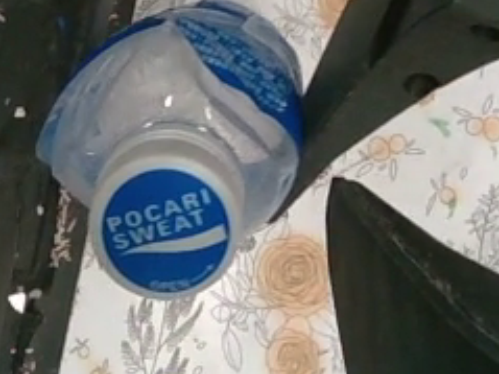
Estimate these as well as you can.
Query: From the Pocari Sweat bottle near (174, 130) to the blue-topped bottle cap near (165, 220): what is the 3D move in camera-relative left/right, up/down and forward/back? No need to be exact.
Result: Left: 2 millimetres, down: 16 millimetres, back: 15 millimetres.
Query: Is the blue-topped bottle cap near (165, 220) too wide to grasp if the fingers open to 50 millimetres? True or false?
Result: False.
